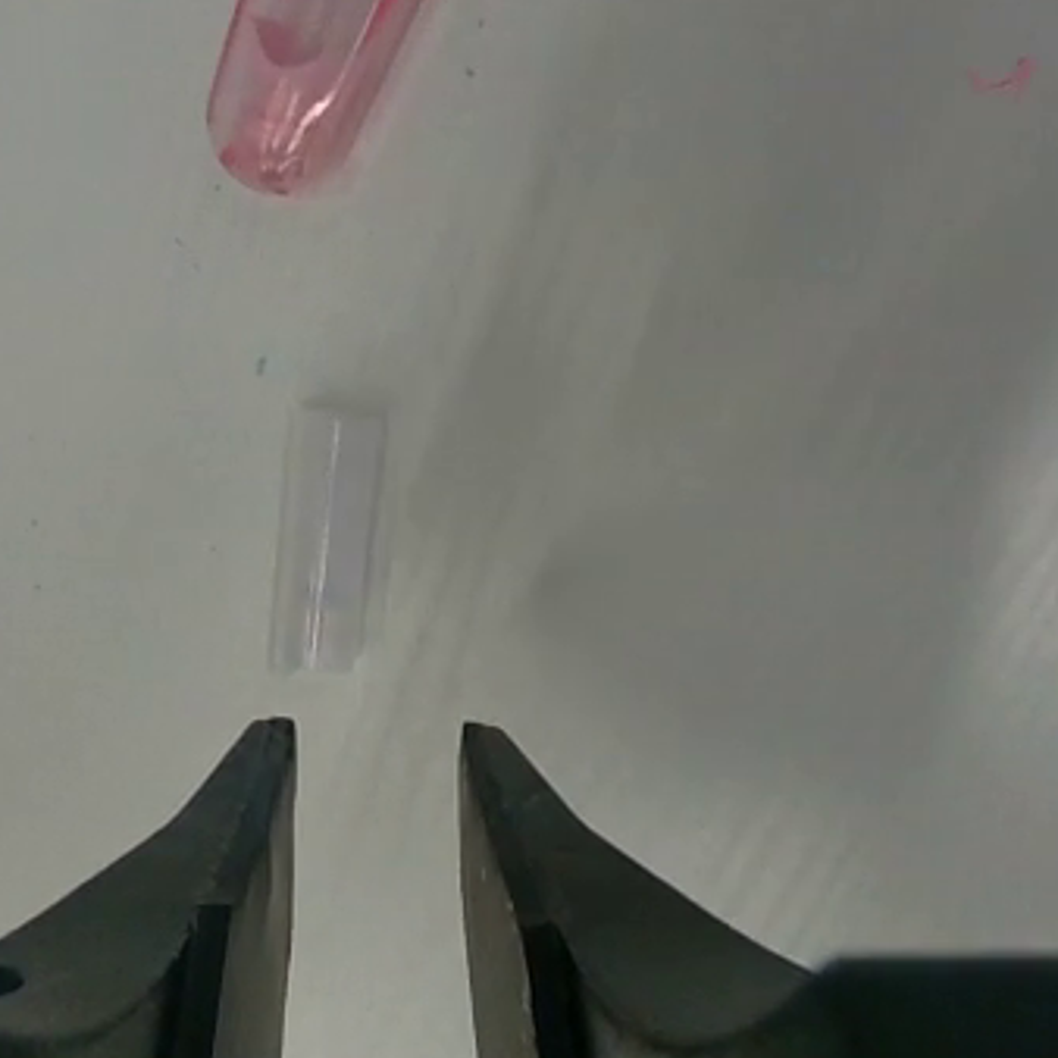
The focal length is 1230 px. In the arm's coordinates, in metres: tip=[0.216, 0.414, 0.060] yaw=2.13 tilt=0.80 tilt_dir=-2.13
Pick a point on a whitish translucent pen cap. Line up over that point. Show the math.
Whitish translucent pen cap: at (327, 555)
Spot straight below the gripper: (496, 673)
Offset right in the picture ~ -0.029 m
Offset up in the picture ~ 0.017 m
Picture right, in the arm's axes = (cos(yaw), sin(yaw)) = (cos(2.13), sin(2.13)) = (-0.531, 0.848)
Picture up, in the arm's axes = (-sin(yaw), cos(yaw)) = (-0.848, -0.531)
Move = offset right * picture right + offset up * picture up = -0.029 * (-0.531, 0.848) + 0.017 * (-0.848, -0.531) = (0.001, -0.034) m
New position = tip + move = (0.216, 0.414) + (0.001, -0.034) = (0.217, 0.380) m
Length of the move = sqrt(0.001**2 + (-0.034)**2) = 0.034 m
Lined up to begin with (within 0.02 m)? 0.034 >= 0.02, so no
